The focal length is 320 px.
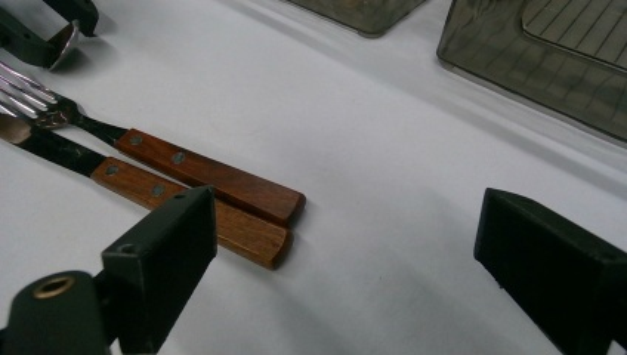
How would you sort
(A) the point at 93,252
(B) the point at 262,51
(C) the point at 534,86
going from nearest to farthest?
(A) the point at 93,252 → (C) the point at 534,86 → (B) the point at 262,51

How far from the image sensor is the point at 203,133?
164 mm

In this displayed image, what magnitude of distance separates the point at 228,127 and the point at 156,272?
114 millimetres

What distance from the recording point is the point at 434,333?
10.6 cm

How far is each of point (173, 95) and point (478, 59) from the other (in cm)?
16.9

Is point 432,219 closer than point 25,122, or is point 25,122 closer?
point 432,219

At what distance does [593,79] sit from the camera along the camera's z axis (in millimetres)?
143

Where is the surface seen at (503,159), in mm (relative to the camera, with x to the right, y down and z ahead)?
(86, -8, 145)

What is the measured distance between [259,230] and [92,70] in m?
0.17

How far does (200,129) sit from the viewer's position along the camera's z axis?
0.17 meters

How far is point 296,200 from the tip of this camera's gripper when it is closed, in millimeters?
23

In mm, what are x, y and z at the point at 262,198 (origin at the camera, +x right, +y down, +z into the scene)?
(-20, 9, 130)

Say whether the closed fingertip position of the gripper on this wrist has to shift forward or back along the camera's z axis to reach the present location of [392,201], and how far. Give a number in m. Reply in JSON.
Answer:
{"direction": "forward", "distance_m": 0.024}

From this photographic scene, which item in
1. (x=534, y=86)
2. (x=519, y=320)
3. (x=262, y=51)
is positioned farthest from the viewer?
(x=262, y=51)

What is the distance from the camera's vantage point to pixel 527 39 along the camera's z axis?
0.15m

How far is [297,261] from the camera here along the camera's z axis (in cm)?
12.3

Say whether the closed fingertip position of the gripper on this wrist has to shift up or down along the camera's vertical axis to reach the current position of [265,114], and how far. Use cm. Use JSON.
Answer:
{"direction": "up", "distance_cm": 4.0}

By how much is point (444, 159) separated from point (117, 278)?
0.438 feet

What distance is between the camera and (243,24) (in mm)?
222

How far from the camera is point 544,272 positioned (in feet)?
0.22

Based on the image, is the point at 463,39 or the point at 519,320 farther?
the point at 463,39

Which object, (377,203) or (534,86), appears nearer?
(377,203)

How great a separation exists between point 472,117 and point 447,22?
54 millimetres

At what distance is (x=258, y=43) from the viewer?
0.21m

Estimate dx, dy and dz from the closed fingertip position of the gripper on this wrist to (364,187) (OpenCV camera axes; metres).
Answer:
(0.014, -0.002, 0.028)

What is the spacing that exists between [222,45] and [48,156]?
116 millimetres

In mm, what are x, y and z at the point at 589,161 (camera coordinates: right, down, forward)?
(122, -7, 141)
